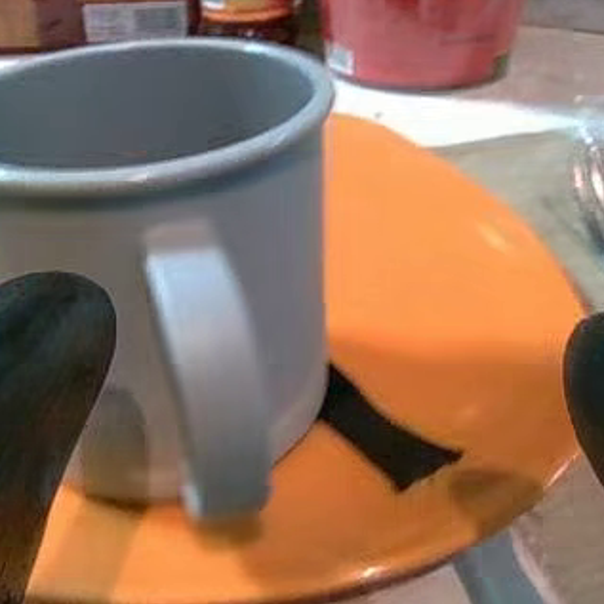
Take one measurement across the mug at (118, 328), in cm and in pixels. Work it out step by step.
Physical span ~ 10.8 cm
Edge pixels: (115, 498), (125, 45)
Span in pixels = sqrt((125 - 115)**2 + (498 - 45)**2) = 453 px
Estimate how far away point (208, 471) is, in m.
0.123
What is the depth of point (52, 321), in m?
0.091
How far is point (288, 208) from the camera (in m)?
0.148
